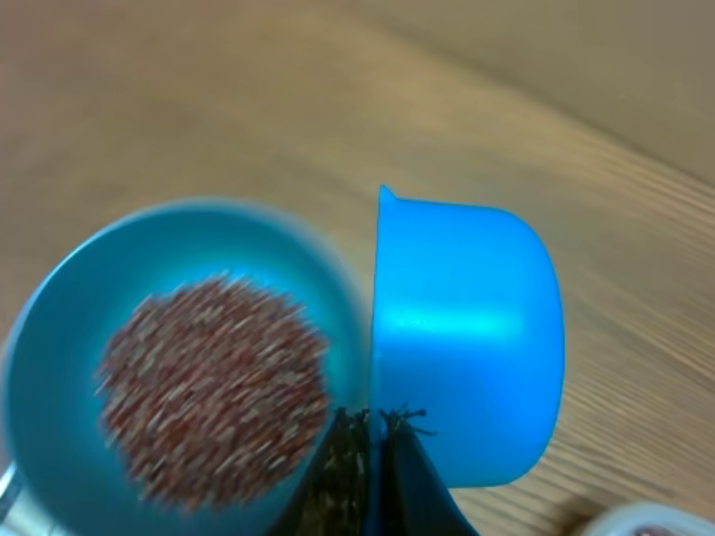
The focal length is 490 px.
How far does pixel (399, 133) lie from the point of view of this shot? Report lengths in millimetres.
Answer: Depth: 398 mm.
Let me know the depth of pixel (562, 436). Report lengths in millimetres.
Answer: The camera is 329 mm from pixel (562, 436).
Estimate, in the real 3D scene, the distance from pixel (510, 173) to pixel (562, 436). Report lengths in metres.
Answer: My estimate is 0.207 m.
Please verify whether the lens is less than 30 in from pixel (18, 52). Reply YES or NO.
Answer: YES
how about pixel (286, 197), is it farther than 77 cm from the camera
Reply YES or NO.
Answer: NO
